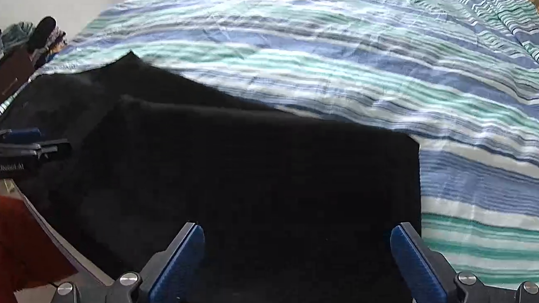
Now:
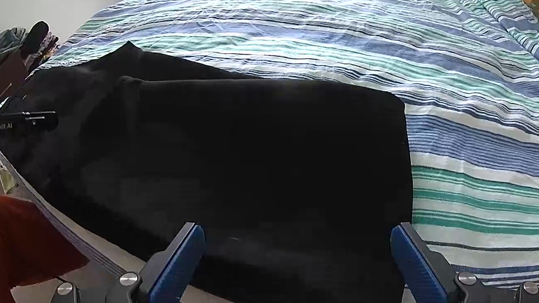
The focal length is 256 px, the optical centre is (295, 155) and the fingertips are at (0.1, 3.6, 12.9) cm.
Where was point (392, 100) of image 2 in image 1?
[405, 141]
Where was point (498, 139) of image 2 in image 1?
[511, 177]
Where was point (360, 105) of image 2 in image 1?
[370, 146]
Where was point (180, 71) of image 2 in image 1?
[182, 92]
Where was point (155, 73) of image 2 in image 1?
[156, 93]
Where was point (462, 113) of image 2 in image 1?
[477, 148]
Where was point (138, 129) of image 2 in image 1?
[138, 155]
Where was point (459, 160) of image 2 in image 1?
[470, 205]
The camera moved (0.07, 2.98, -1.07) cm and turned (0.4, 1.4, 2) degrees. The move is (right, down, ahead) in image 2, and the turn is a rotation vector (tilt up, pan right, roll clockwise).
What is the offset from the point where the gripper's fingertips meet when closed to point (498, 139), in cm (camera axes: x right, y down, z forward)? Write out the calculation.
Same point in image 1: (511, 177)
Lens distortion: too large to triangulate
Depth by eye ≈ 18.8 cm
Right of the camera ≈ 19.6 cm
Down from the camera ≈ -1.5 cm
From the fingertips = (right, down, depth) - fingertips = (19.6, -1.5, 18.8) - (0.1, 3.6, 12.9) = (19.5, -5.1, 5.9) cm
Between the fingers? no
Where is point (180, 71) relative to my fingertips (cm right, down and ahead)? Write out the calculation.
Same point in image 1: (182, 92)
Lens distortion: too large to triangulate
Depth by eye ≈ 23.5 cm
Right of the camera ≈ -11.8 cm
Down from the camera ≈ -8.6 cm
From the fingertips = (right, down, depth) - fingertips = (-11.8, -8.6, 23.5) - (0.1, 3.6, 12.9) = (-11.9, -12.2, 10.6) cm
Between the fingers? no
